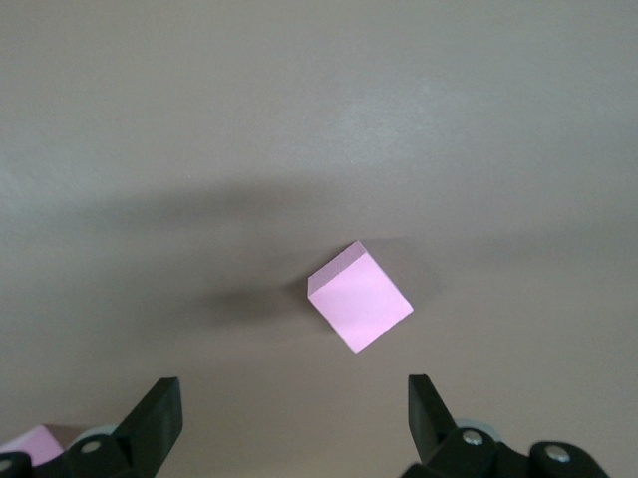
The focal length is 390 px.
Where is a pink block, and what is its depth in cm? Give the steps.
Pixel: (351, 289)
Edge pixels: (328, 263), (384, 332)
Size in pixels = sqrt((384 - 328)^2 + (332 - 263)^2) = 89 px
Physical size ≈ 7.4 cm
Distance from the camera = focal length * physical size / size in pixels = 390 * 7.4 / 89 = 32.4 cm
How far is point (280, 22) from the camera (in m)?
0.31
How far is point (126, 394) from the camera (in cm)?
37.9
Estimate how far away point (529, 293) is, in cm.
36.7
